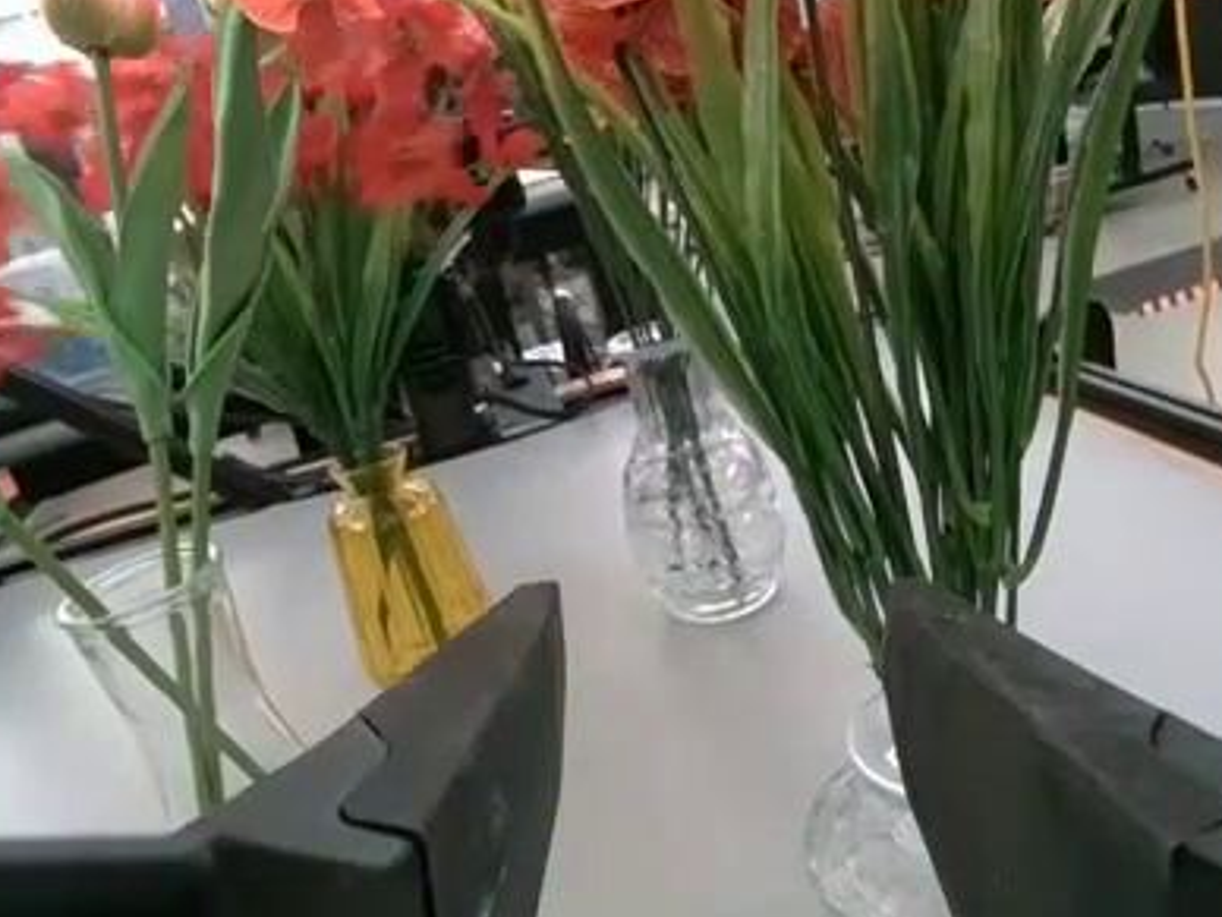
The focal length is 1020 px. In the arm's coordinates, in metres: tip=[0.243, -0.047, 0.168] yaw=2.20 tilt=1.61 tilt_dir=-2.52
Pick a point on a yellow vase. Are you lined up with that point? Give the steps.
Yellow vase: pixel (414, 587)
Going straight down, the gripper lands: below the image
Offset right in the image ≈ -0.143 m
Offset up in the image ≈ 0.333 m
Image right, in the arm's axes = (cos(yaw), sin(yaw)) = (cos(2.20), sin(2.20)) = (-0.589, 0.808)
Image up, in the arm's axes = (-sin(yaw), cos(yaw)) = (-0.808, -0.589)
Move = offset right * image right + offset up * image up = -0.143 * (-0.589, 0.808) + 0.333 * (-0.808, -0.589) = (-0.185, -0.312) m
Target = tip + move = (0.243, -0.047) + (-0.185, -0.312) = (0.058, -0.359) m
Distance to move = sqrt((-0.185)^2 + (-0.312)^2) = 0.363 m
Lined up (within 0.02 m)? 0.363 >= 0.02, so no
